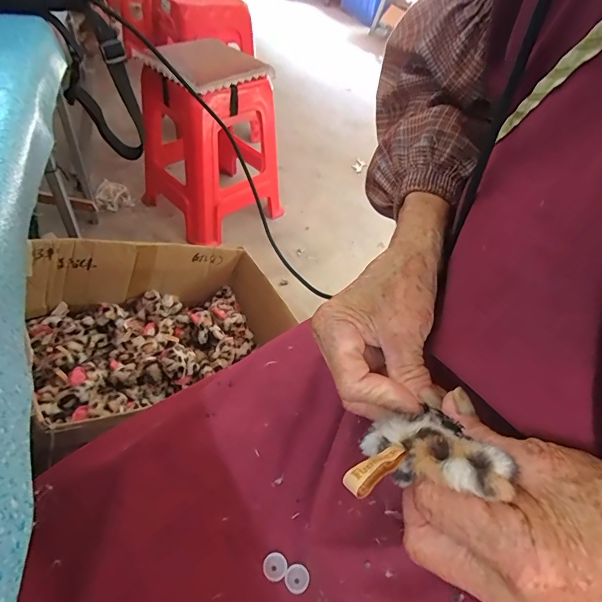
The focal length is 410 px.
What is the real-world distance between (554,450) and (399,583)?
0.429 feet

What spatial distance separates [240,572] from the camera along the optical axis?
28.2 cm

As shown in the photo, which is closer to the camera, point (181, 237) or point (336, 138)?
point (181, 237)

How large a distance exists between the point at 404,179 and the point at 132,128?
1711 millimetres

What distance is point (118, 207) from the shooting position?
1.427 meters

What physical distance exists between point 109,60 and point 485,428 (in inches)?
21.49

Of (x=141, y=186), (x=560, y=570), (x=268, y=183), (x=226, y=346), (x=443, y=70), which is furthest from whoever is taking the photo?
(x=141, y=186)

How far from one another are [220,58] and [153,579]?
159.2 cm

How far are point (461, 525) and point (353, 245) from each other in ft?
4.292

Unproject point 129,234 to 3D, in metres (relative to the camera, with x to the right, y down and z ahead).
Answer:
(-0.577, -0.223, 1.367)

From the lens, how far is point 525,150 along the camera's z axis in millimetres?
195

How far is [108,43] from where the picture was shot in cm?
47.2

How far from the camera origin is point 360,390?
0.752 ft

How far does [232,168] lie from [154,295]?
2.602 feet

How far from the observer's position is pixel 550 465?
0.586ft

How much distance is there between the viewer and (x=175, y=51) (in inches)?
48.53

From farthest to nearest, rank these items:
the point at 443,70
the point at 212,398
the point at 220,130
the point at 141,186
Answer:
the point at 141,186
the point at 220,130
the point at 212,398
the point at 443,70

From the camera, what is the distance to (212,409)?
1.066ft

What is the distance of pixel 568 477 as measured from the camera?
0.570 feet

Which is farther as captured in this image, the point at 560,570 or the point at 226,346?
the point at 226,346

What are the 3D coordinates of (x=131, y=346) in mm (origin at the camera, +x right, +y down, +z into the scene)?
(-357, 97, 860)

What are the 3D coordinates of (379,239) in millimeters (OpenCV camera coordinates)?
(284, -223, 1469)

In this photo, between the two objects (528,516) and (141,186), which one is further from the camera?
(141,186)
